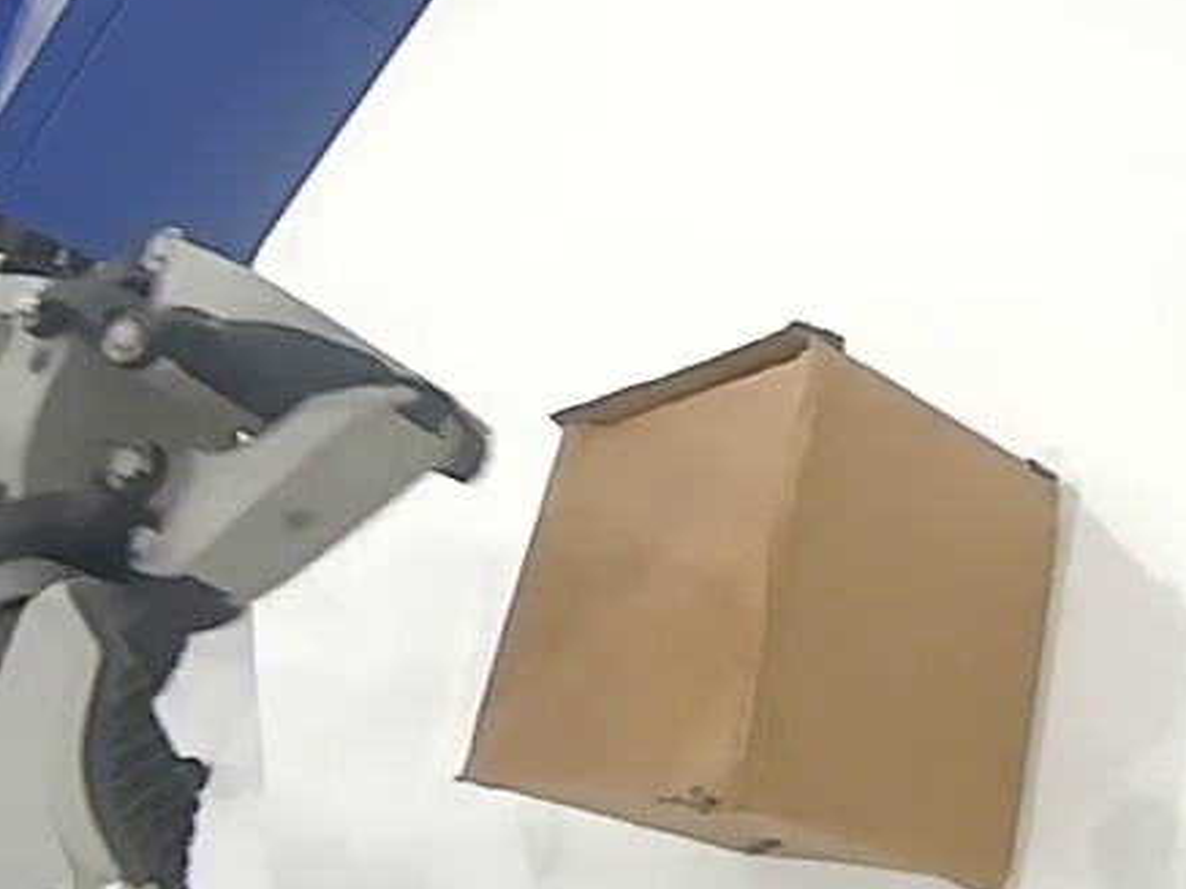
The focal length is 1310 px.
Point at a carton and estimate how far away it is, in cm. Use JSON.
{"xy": [760, 670], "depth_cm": 21.6}
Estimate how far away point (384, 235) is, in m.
0.601
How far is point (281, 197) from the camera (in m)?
1.078
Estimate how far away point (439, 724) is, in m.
0.412
